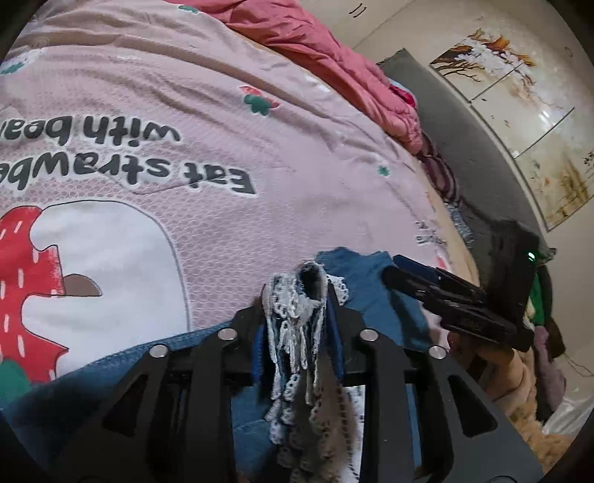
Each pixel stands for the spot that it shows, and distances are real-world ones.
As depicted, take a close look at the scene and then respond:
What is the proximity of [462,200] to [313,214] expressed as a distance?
4.854ft

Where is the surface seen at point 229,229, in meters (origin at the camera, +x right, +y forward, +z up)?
(-0.040, 0.135, 0.005)

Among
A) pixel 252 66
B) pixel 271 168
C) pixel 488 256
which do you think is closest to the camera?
pixel 271 168

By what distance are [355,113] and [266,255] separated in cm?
47.0

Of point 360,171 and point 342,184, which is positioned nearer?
point 342,184

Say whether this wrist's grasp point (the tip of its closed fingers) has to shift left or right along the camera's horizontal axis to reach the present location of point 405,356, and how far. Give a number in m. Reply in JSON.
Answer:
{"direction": "right", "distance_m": 0.038}

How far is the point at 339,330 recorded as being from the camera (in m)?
0.083

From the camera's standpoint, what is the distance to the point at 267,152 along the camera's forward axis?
196 mm

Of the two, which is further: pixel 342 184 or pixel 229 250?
pixel 342 184

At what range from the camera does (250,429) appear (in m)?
0.077

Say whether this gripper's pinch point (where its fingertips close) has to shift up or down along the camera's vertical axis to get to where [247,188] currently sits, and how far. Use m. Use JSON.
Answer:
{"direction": "up", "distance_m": 0.070}

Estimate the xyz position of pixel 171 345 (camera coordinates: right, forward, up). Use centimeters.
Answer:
(-5.4, 8.0, -4.7)

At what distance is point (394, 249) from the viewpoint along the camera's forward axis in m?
0.293

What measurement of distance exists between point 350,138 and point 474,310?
316mm

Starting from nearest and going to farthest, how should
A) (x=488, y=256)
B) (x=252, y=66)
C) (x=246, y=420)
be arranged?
(x=246, y=420) < (x=252, y=66) < (x=488, y=256)

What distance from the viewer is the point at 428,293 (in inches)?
6.01

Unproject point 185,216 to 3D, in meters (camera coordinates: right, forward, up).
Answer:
(-0.062, 0.118, 0.012)

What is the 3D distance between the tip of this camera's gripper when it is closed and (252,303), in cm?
2.5

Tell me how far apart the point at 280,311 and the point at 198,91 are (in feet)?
0.638

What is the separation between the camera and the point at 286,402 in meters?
0.089

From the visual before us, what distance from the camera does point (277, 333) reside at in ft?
0.315

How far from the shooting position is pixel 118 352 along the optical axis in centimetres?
6.3

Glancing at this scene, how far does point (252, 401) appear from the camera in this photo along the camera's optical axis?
0.280ft

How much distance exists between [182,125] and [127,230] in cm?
9.3

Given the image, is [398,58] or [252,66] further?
[398,58]

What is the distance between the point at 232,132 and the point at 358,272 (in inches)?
6.21

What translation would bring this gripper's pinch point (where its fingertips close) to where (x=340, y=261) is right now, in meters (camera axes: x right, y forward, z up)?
(0.035, 0.044, 0.016)
